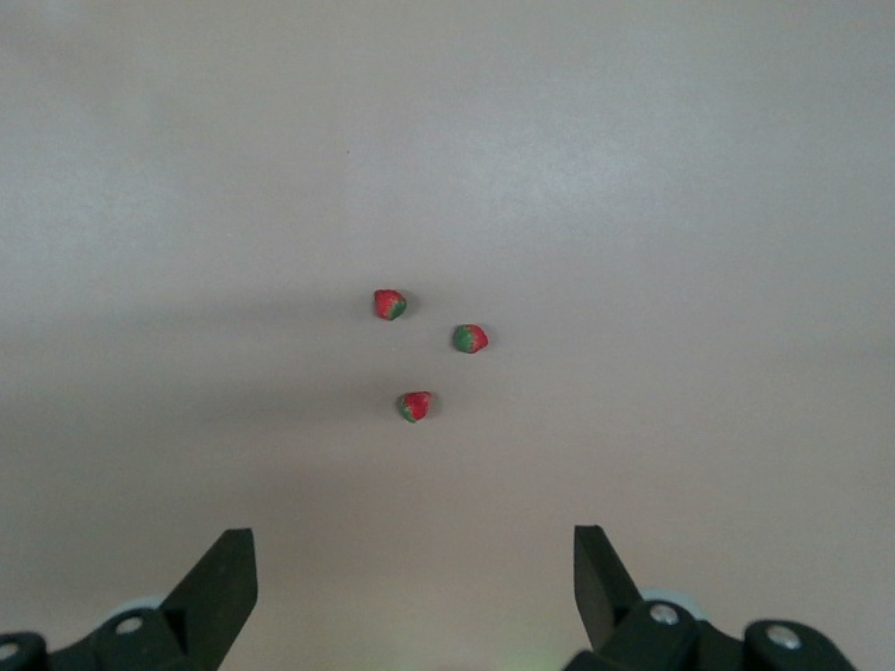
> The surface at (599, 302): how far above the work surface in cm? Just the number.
0.0
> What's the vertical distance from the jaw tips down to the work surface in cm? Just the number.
44.6
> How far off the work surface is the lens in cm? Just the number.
59.3
